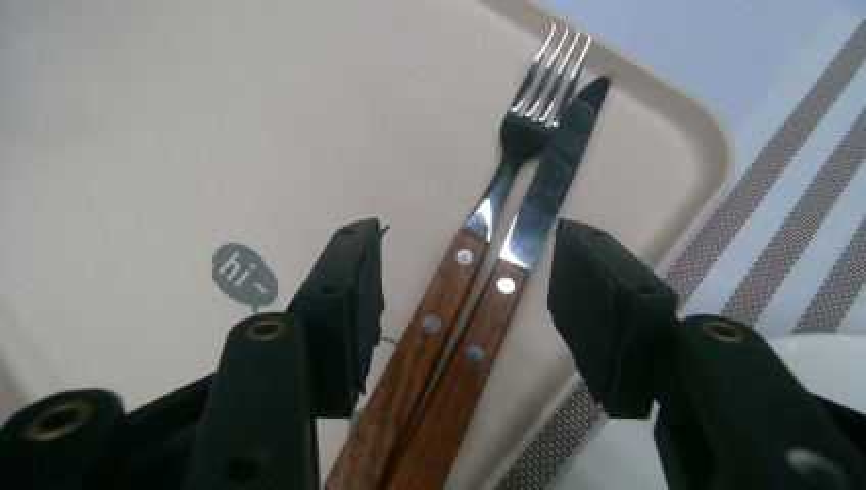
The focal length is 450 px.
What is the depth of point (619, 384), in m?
0.072
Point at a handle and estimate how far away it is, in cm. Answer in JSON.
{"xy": [368, 456], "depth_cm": 13.3}
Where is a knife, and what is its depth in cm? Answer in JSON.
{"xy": [427, 454], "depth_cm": 13.3}
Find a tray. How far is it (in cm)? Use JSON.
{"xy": [227, 123], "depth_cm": 19.8}
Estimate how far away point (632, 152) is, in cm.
18.7
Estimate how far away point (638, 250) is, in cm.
16.9
